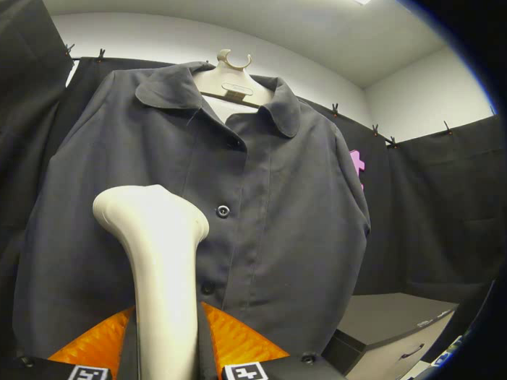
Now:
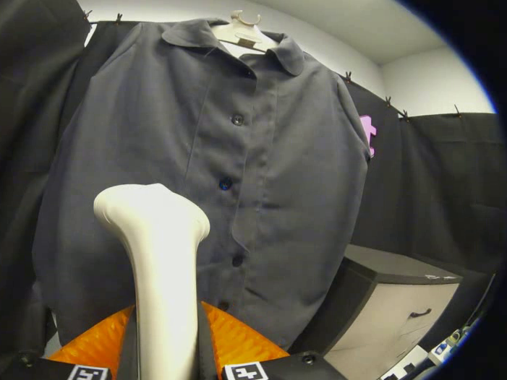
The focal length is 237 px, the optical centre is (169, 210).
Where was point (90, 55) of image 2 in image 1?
[72, 96]
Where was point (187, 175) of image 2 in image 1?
hidden
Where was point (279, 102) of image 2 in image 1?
[272, 180]
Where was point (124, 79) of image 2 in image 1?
[89, 159]
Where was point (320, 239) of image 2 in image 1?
[310, 326]
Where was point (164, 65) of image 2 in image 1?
[137, 137]
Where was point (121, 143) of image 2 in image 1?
[88, 246]
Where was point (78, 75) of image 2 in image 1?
[58, 121]
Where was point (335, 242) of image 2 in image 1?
[326, 326]
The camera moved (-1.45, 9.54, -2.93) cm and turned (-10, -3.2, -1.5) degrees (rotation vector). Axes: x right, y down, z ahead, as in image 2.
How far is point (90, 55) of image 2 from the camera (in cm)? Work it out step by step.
In image 1: (72, 96)
Lens distortion: too large to triangulate
Depth by eye ~ 100.2 cm
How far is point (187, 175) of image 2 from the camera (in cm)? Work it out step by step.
In image 1: hidden, so can't triangulate
Depth by eye ~ 29.4 cm
